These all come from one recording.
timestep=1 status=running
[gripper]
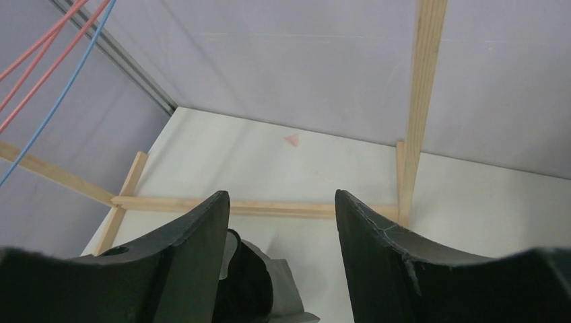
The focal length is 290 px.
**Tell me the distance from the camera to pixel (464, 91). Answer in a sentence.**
Relative to the camera, pixel (464, 91) sits at a depth of 14.4 inches.

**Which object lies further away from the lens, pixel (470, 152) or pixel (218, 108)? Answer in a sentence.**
In terms of distance to the camera, between pixel (470, 152) and pixel (218, 108) the larger belongs to pixel (218, 108).

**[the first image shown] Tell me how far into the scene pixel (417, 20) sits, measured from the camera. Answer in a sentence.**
Pixel (417, 20) lies at roughly 6.3 inches from the camera.

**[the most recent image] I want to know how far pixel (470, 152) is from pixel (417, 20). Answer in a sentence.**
In the real scene, pixel (470, 152) and pixel (417, 20) are separated by 15.0 inches, point to point.

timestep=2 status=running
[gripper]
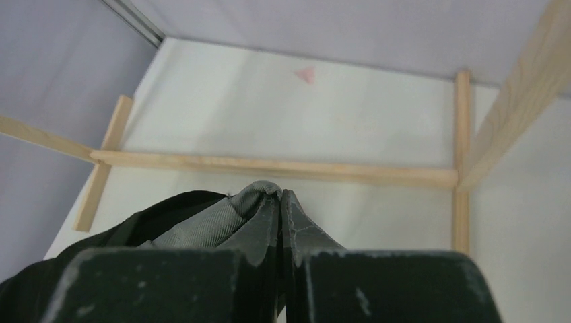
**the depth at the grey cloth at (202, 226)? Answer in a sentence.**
The range from the camera to the grey cloth at (202, 226) is 4.9 inches.

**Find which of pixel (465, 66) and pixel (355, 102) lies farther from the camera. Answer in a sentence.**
Checking pixel (465, 66) against pixel (355, 102), the farther from the camera turns out to be pixel (355, 102).

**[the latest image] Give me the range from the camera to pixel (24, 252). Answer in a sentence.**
Judging by eye, pixel (24, 252) is 22.0 inches from the camera.

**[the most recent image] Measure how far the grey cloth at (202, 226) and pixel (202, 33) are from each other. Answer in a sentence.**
As the crow flies, the grey cloth at (202, 226) to pixel (202, 33) is 20.1 inches.

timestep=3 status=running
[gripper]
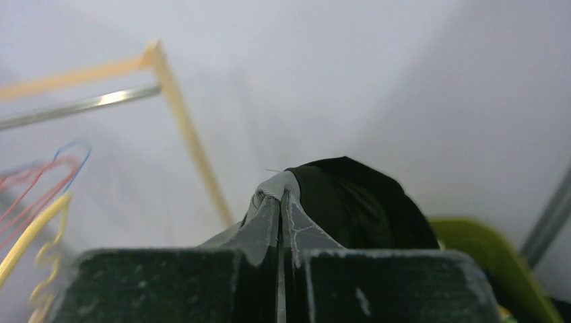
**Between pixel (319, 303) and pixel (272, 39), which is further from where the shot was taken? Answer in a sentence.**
Of the two, pixel (272, 39) and pixel (319, 303), the farther is pixel (272, 39).

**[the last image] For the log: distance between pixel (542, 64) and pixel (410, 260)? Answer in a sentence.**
The distance from pixel (542, 64) to pixel (410, 260) is 20.2 inches.

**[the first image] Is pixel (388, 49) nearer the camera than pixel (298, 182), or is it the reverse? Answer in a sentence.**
Pixel (388, 49) and pixel (298, 182) differ in depth, and the closer of them is pixel (388, 49).

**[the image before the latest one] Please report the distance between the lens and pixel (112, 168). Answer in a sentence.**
Judging by eye, pixel (112, 168) is 21.9 inches from the camera.

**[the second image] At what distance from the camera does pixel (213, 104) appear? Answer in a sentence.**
The distance between the camera and pixel (213, 104) comes out to 20.1 inches.

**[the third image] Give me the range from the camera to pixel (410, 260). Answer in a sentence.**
Pixel (410, 260) appears at a camera distance of 1.3 inches.

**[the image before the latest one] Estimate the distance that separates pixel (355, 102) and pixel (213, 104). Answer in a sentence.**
The estimated distance from pixel (213, 104) to pixel (355, 102) is 9.7 inches.

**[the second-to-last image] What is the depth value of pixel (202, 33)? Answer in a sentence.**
Seen from the camera, pixel (202, 33) lies at a depth of 21.3 inches.

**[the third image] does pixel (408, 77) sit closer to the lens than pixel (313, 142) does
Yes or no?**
Yes.

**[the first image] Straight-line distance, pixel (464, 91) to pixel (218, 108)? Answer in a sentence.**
Taking depth into account, pixel (464, 91) and pixel (218, 108) are 20.4 inches apart.

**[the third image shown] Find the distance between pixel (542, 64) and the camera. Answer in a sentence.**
Relative to the camera, pixel (542, 64) sits at a depth of 15.4 inches.

